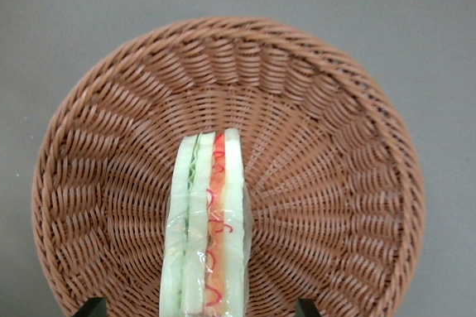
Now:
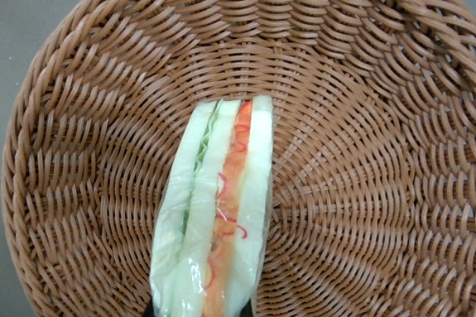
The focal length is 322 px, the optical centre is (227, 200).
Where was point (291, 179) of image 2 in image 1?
[253, 187]
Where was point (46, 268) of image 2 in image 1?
[71, 278]
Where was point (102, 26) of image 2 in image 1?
[99, 92]
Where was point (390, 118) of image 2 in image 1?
[321, 133]
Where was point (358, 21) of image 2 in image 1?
[284, 69]
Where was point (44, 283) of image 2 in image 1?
[70, 290]
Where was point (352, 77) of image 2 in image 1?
[289, 106]
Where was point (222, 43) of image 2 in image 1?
[189, 91]
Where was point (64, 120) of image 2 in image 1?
[75, 162]
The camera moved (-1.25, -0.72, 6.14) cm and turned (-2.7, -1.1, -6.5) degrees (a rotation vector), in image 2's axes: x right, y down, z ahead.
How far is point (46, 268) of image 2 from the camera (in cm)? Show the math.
Same point in image 1: (71, 278)
Lens distortion: small
Corrected for the turn = (71, 278) rotated by (2.7, 1.1, 6.5) degrees = (73, 244)
Parallax in x = 73 − 46 = 27 px
Pixels from centre = 73 − 227 = -154 px
Depth = (focal length × move right − pixels from centre × move ahead) ÷ parallax = (322 × (-1.25) − (-154) × 6.14) ÷ 27 = (-402.5 − (-945.56)) ÷ 27 = 543.06 ÷ 27 = 20.1 cm
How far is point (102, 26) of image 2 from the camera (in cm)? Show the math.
Same point in image 1: (99, 92)
Lens distortion: small
Corrected for the turn = (99, 92) rotated by (2.7, 1.1, 6.5) degrees = (118, 62)
Parallax in y = 62 − 26 = 36 px
Pixels from centre = 62 − 200 = -138 px
Depth = (focal length × move down − pixels from centre × move ahead) ÷ parallax = (322 × (-0.72) − (-138) × 6.14) ÷ 36 = (-231.84 − (-847.32)) ÷ 36 = 615.48 ÷ 36 = 17.1 cm
